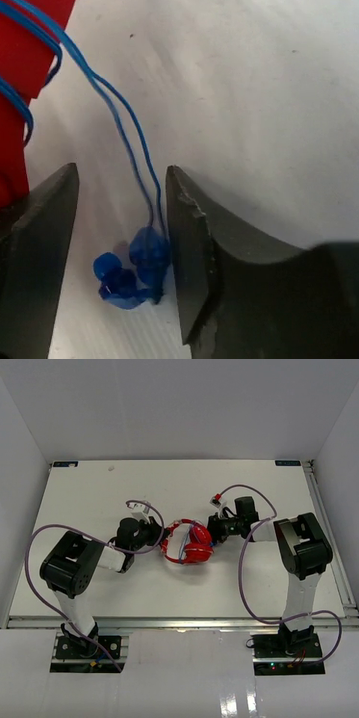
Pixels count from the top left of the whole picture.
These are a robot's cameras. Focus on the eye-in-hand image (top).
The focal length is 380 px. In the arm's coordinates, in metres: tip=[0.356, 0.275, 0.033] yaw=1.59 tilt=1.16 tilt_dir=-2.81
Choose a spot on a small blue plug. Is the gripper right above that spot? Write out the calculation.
Small blue plug: at (130, 275)
Where the gripper would land: (122, 175)
Gap right in the picture ≈ -0.001 m
Gap up in the picture ≈ -0.039 m
Picture right, in the arm's axes = (cos(yaw), sin(yaw)) = (cos(1.59), sin(1.59)) = (-0.019, 1.000)
Picture up, in the arm's axes = (-sin(yaw), cos(yaw)) = (-1.000, -0.019)
Move = gap right * picture right + gap up * picture up = -0.001 * (-0.019, 1.000) + (-0.039) * (-1.000, -0.019) = (0.039, 0.000) m
New position = tip + move = (0.356, 0.275) + (0.039, 0.000) = (0.395, 0.275) m
Length of the move = sqrt(0.039^2 + 0.000^2) = 0.039 m
Lined up (within 0.02 m)? 0.039 >= 0.02, so no
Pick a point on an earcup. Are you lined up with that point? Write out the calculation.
Earcup: at (152, 251)
Where the gripper would land: (122, 175)
Gap right in the picture ≈ 0.008 m
Gap up in the picture ≈ -0.029 m
Picture right, in the arm's axes = (cos(yaw), sin(yaw)) = (cos(1.59), sin(1.59)) = (-0.019, 1.000)
Picture up, in the arm's axes = (-sin(yaw), cos(yaw)) = (-1.000, -0.019)
Move = gap right * picture right + gap up * picture up = 0.008 * (-0.019, 1.000) + (-0.029) * (-1.000, -0.019) = (0.029, 0.009) m
New position = tip + move = (0.356, 0.275) + (0.029, 0.009) = (0.385, 0.284) m
Length of the move = sqrt(0.029^2 + 0.009^2) = 0.030 m
Lined up (within 0.02 m)? 0.030 >= 0.02, so no
